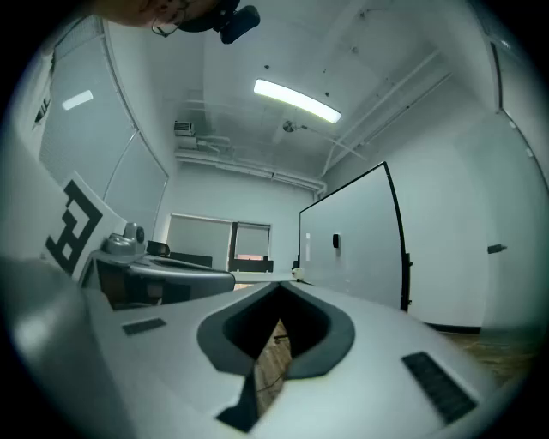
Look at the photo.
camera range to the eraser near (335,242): 95.6 cm
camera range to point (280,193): 303.7 cm
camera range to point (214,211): 251.7 cm
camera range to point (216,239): 243.6 cm
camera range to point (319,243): 120.4 cm
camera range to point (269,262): 244.2 cm
